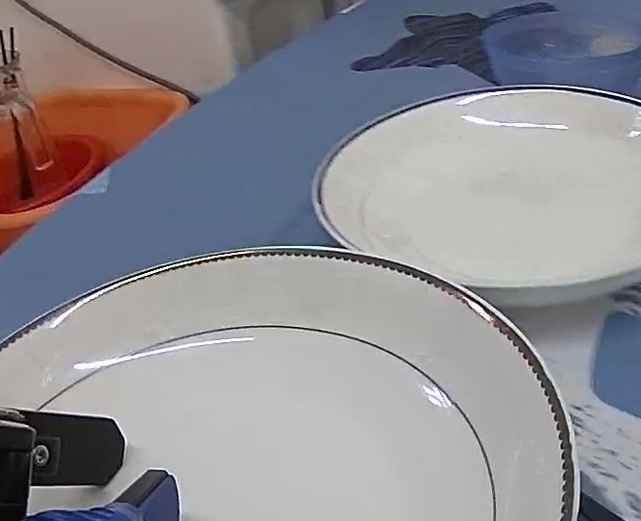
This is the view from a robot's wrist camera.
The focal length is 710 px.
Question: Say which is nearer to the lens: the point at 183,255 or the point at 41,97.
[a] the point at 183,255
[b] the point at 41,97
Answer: a

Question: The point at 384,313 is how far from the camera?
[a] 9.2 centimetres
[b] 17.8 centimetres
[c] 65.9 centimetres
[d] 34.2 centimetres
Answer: b

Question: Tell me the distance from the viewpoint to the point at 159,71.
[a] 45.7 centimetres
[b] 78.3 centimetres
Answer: b

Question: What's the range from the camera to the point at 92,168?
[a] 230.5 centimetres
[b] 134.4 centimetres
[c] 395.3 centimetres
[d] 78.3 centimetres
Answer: d

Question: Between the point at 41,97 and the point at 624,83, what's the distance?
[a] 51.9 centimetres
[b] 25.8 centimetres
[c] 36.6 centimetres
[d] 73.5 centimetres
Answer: d

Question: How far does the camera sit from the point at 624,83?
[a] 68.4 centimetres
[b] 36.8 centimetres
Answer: b

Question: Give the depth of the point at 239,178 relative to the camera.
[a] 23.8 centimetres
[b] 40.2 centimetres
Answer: b

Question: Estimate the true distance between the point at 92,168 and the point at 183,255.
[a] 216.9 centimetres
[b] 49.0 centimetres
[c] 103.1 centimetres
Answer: b

